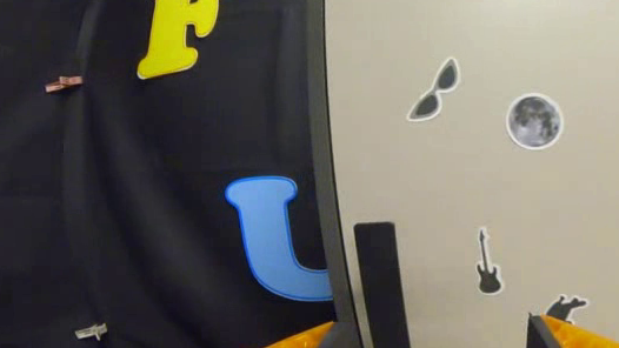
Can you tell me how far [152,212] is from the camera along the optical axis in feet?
2.987

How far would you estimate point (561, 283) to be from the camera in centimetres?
24.5

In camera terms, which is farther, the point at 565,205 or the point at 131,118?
the point at 131,118

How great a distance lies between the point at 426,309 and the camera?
284 mm

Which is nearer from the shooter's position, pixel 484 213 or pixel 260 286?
pixel 484 213

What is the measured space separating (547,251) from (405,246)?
4.43 inches

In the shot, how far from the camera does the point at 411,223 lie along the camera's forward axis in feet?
0.938

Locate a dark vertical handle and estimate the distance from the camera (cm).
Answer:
(384, 295), 29.3 cm

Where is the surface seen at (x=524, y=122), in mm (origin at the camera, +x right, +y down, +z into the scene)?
(158, -44, 253)

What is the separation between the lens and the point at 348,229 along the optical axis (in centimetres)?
30.2

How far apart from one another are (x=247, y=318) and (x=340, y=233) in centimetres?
66.7

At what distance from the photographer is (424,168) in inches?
11.07

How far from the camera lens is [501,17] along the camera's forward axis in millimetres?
254

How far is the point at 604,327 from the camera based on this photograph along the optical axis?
0.231 meters

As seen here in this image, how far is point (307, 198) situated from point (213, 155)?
0.812 ft

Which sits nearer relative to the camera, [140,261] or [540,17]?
[540,17]

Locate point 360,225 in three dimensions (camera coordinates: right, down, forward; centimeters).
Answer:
(3.9, 4.6, 29.9)

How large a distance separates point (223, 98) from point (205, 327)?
2.066 feet
